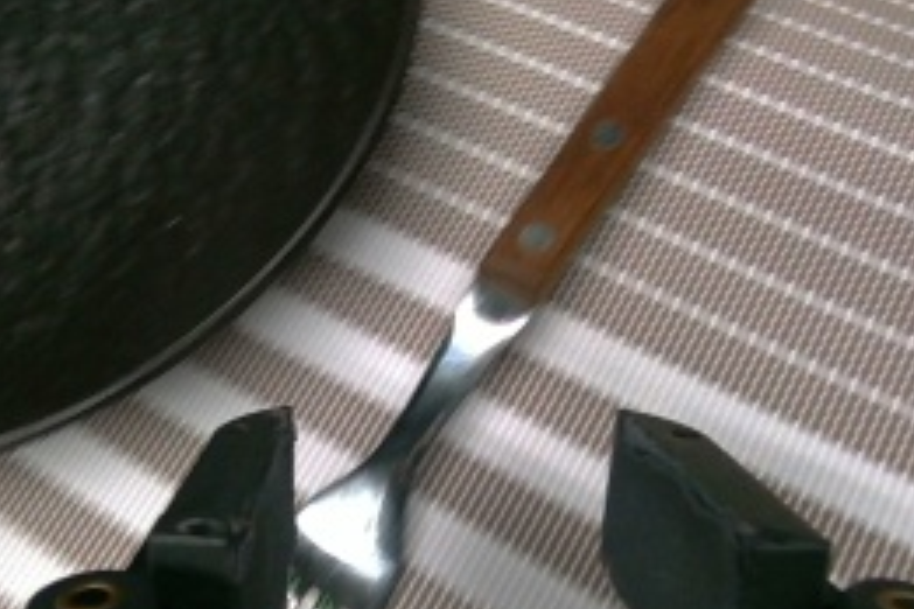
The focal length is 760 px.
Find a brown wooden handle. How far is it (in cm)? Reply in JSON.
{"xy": [621, 120], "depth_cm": 15.3}
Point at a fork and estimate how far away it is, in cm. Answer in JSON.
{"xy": [348, 523], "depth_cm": 14.0}
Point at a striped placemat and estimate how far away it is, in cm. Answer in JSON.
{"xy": [838, 295], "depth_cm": 14.5}
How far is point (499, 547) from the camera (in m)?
0.138
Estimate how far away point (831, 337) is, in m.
0.143
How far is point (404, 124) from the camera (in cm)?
17.0
